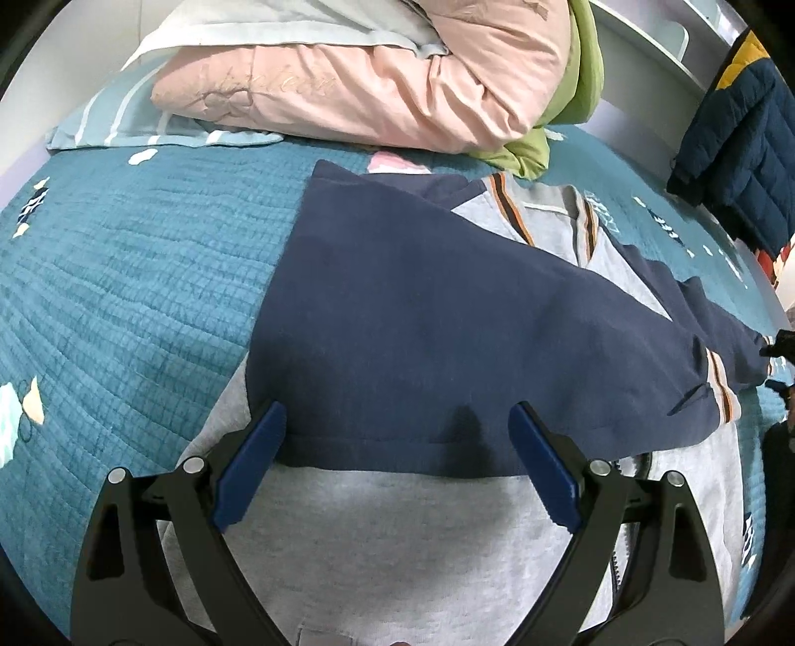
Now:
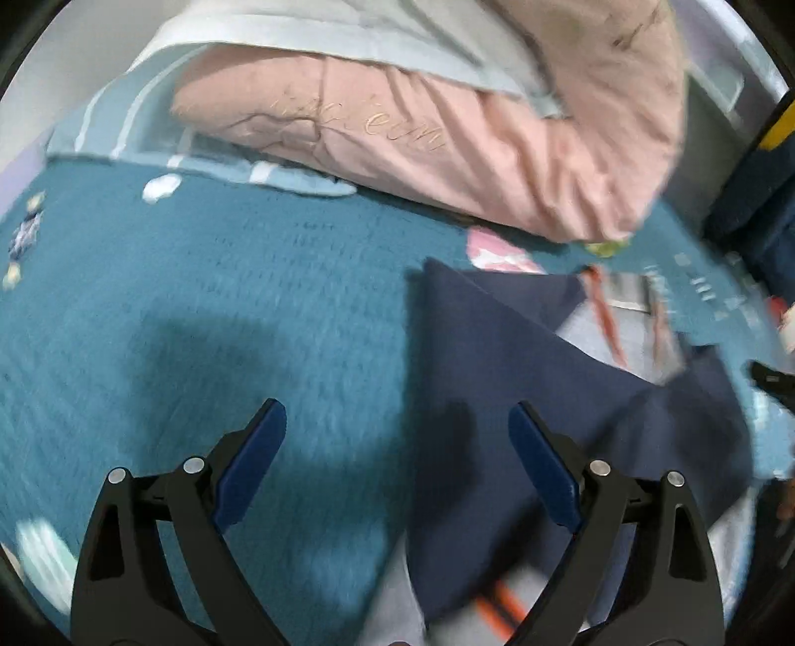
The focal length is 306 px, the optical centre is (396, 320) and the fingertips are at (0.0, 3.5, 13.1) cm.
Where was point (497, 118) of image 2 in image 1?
[379, 62]
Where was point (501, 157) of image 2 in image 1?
[382, 88]
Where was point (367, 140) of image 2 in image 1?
[283, 96]
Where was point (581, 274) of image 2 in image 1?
[484, 178]
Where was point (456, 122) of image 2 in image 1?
[345, 70]
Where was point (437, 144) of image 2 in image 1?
[333, 89]
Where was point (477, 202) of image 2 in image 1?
[370, 127]
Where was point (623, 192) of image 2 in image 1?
[497, 94]
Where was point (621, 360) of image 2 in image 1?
[525, 238]
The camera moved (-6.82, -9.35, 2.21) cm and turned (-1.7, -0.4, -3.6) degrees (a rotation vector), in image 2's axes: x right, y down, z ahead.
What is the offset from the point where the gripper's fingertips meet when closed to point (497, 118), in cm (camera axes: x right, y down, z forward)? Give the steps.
Same point in image 1: (379, 62)
Lens distortion: too large to triangulate
Depth by eye ≈ 16.5 cm
Right of the camera ≈ 6.8 cm
Down from the camera ≈ -13.7 cm
From the fingertips = (right, down, depth) − fingertips = (6.8, -13.7, 16.5) − (0.0, 3.5, 13.1) = (6.8, -17.2, 3.4) cm
Is that point where the fingertips would close? no
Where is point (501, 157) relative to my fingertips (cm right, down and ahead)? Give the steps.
Same point in image 1: (382, 88)
Lens distortion: too large to triangulate
Depth by eye ≈ 17.3 cm
Right of the camera ≈ 7.0 cm
Down from the camera ≈ -10.8 cm
From the fingertips = (right, down, depth) − fingertips = (7.0, -10.8, 17.3) − (0.0, 3.5, 13.1) = (7.0, -14.3, 4.2) cm
Is that point where the fingertips would close? no
